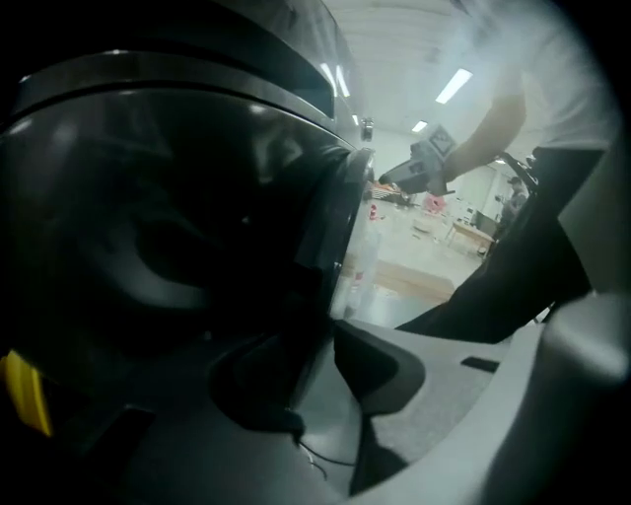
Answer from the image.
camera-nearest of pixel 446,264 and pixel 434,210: pixel 446,264
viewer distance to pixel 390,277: 1.41 m
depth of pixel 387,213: 3.67 m
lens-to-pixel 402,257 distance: 1.89 m
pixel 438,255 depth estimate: 2.01 m
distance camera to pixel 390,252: 2.01 m
